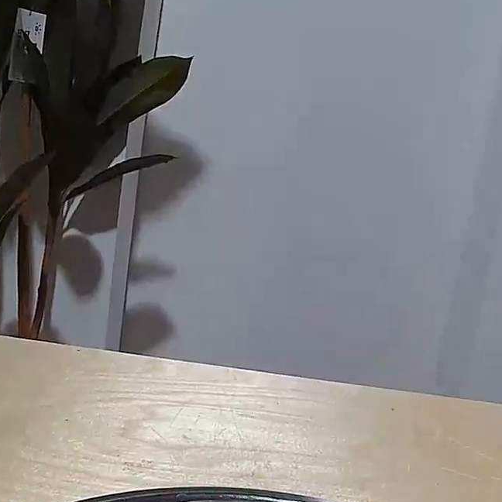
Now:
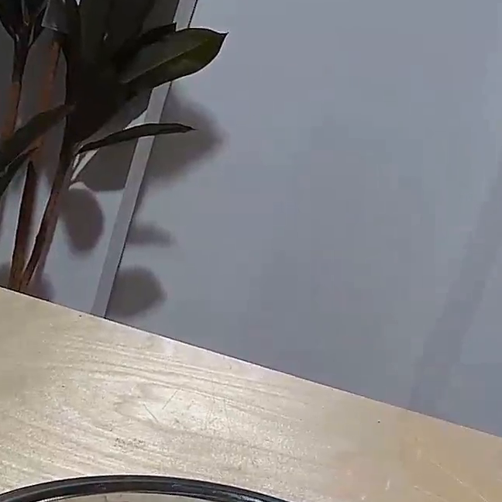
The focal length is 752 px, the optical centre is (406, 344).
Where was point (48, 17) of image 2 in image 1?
[13, 70]
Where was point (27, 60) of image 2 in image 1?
[0, 116]
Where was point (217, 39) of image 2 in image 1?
[183, 64]
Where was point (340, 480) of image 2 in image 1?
[357, 471]
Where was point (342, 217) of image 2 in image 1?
[336, 221]
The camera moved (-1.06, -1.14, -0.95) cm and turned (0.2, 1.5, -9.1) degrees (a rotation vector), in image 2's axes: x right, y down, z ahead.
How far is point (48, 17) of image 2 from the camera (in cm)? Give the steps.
In image 1: (13, 70)
Lens distortion: too large to triangulate
Depth ≈ 127.1 cm
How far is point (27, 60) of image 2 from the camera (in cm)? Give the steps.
In image 1: (0, 116)
Lens distortion: too large to triangulate
Depth ≈ 133.1 cm
